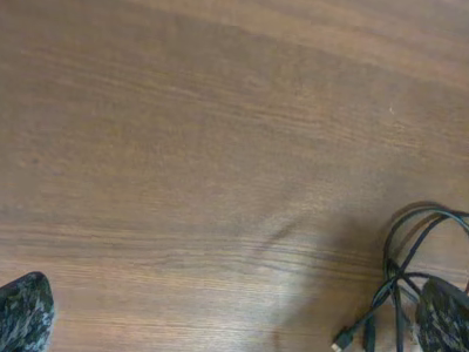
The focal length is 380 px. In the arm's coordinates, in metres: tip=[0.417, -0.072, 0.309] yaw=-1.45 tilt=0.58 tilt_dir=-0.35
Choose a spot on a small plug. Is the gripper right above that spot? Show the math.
Small plug: at (344, 338)
Spot straight below the gripper: (155, 208)
Error right in the picture ≈ 0.225 m
Error up in the picture ≈ -0.157 m
Picture right, in the arm's axes = (cos(yaw), sin(yaw)) = (cos(-1.45), sin(-1.45)) = (0.121, -0.993)
Picture up, in the arm's axes = (-sin(yaw), cos(yaw)) = (0.993, 0.121)
Move = error right × picture right + error up × picture up = 0.225 × (0.121, -0.993) + (-0.157) × (0.993, 0.121) = (-0.129, -0.242) m
Target = tip + move = (0.417, -0.072) + (-0.129, -0.242) = (0.288, -0.314) m
Distance to move = √((-0.129)² + (-0.242)²) = 0.274 m
Lined up (within 0.02 m)? 0.274 ≥ 0.02, so no
